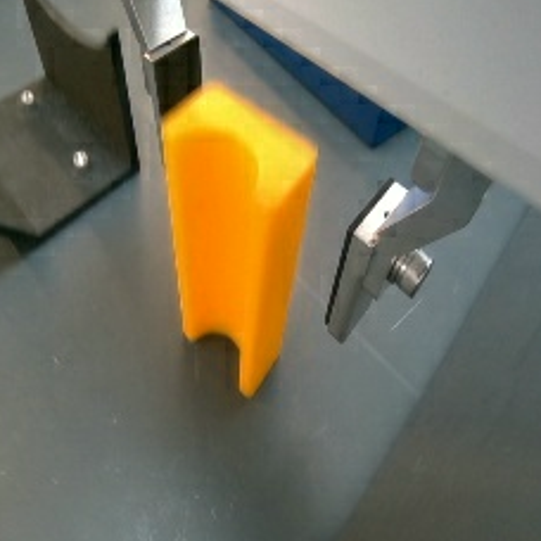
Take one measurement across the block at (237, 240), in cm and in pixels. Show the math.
Actual size ≈ 5.0 cm
Opposite edges: (173, 228), (296, 251)
Size in pixels = √((296 − 173)² + (251 − 228)²) = 125 px
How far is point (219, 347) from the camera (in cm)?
20.3
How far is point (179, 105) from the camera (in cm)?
13.8
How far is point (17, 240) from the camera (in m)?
0.23
